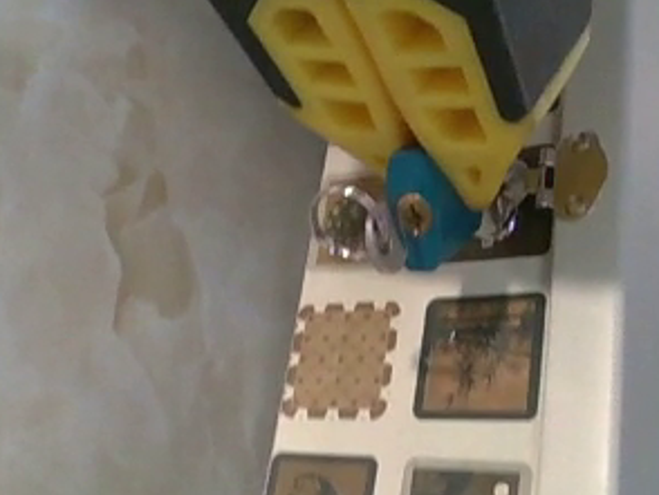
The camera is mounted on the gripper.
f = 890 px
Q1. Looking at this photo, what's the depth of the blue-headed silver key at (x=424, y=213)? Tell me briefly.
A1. Looks like 169 mm.

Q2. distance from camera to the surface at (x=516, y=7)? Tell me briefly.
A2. Somewhere near 134 mm.

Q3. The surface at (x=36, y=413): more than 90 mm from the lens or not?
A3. Yep.

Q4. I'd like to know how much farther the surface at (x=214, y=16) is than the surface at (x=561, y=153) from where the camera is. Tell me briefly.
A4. 71 mm.

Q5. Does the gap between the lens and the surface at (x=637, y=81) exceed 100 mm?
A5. Yep.

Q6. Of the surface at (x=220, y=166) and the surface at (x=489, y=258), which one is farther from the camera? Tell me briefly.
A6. The surface at (x=220, y=166) lies farther out.

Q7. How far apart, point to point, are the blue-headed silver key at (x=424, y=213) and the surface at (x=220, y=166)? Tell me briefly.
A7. The distance is about 105 mm.

